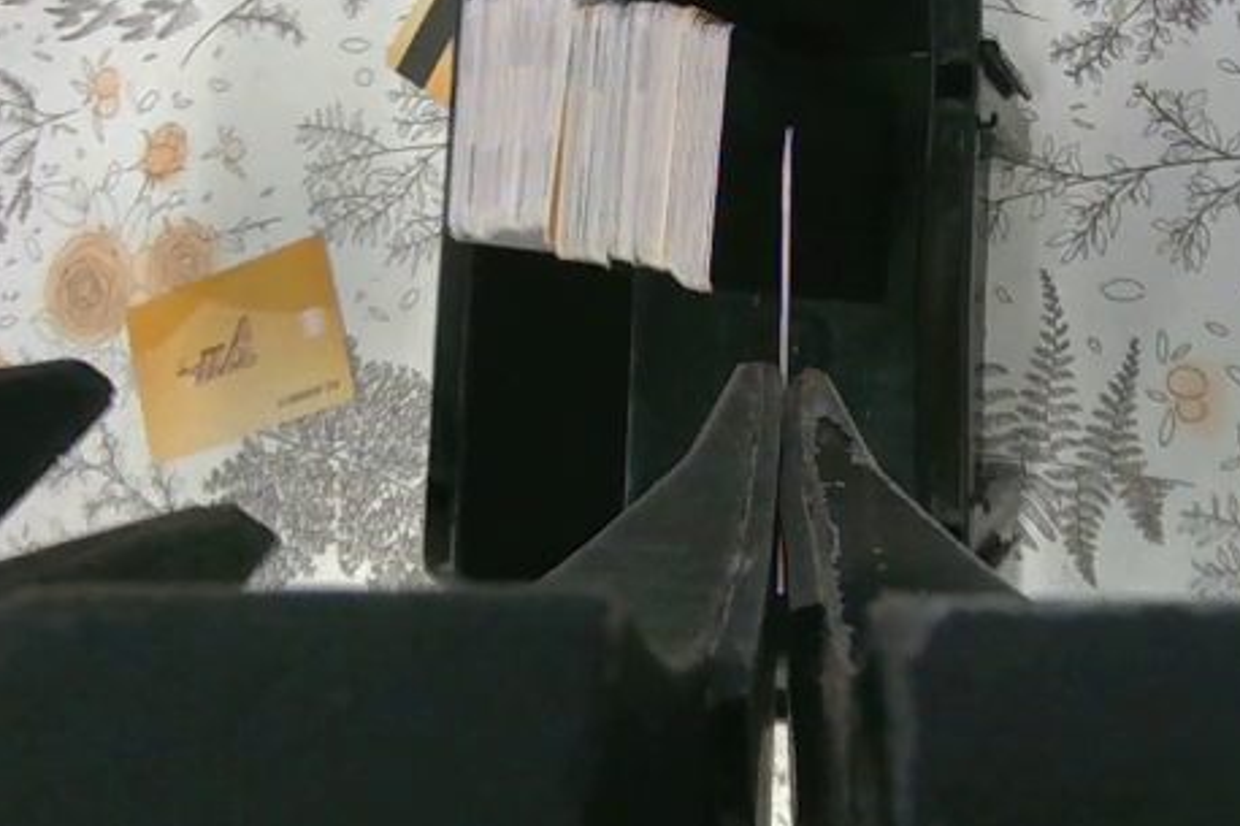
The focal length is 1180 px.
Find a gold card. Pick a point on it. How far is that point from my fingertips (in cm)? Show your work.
Where the fingertips would meet: at (784, 396), depth: about 14.9 cm
Gold card: at (242, 345), depth: about 37.7 cm
Ahead = object depth - fingertip depth = 37.7 - 14.9 = 22.8 cm
Right of the fingertips: about -17.6 cm
Down from the fingertips: about 1.2 cm
Straight-line distance = sqrt(ahead^2 + right^2 + down^2) = sqrt(22.8^2 + (-17.6)^2 + 1.2^2) = 28.8 cm
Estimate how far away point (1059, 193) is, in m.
0.30
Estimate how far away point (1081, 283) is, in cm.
29.4
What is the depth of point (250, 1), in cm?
38.7
